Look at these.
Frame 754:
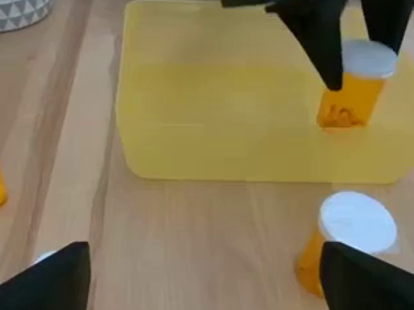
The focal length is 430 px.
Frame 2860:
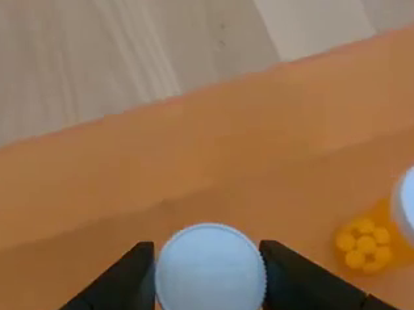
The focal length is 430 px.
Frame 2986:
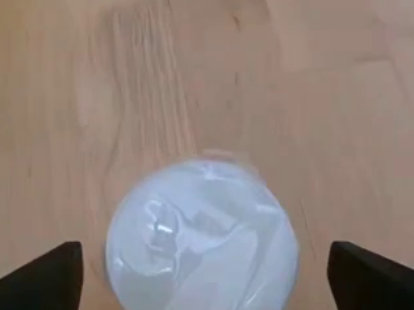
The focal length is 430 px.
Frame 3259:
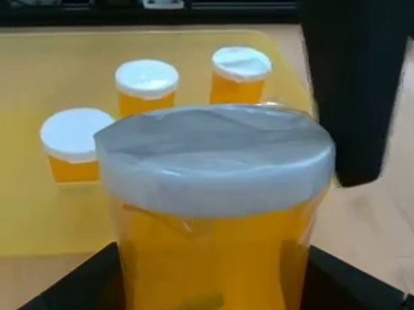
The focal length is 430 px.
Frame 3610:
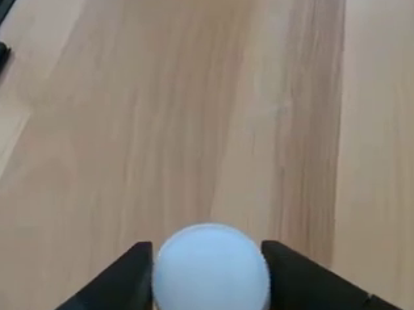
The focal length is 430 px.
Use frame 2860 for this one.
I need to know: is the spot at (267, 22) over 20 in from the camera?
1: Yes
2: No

2

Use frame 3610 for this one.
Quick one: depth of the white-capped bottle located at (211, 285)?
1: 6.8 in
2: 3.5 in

2

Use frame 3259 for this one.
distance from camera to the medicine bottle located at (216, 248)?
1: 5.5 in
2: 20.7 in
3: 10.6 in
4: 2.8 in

4

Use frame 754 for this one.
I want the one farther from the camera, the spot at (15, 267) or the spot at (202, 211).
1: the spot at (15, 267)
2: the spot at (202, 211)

2

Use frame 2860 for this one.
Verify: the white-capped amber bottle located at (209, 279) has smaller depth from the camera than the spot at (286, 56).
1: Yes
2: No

1

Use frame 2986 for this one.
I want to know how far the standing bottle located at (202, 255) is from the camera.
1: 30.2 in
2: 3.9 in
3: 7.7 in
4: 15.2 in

2

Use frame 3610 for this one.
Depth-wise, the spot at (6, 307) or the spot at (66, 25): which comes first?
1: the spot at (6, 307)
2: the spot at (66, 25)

1

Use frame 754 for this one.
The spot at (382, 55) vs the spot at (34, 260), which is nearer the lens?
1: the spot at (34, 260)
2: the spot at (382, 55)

1

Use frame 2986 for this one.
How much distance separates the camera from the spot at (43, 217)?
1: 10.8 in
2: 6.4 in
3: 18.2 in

2

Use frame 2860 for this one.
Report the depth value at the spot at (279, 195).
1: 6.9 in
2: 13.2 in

1

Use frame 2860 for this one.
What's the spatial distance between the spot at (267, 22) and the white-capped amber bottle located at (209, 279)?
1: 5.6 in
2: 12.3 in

1

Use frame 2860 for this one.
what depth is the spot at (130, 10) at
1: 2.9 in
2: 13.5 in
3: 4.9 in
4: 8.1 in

4

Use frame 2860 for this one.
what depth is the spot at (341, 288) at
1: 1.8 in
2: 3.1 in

2

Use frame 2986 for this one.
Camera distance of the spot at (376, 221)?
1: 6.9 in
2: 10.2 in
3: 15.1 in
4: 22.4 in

1

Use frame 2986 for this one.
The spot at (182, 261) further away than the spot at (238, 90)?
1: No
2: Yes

1

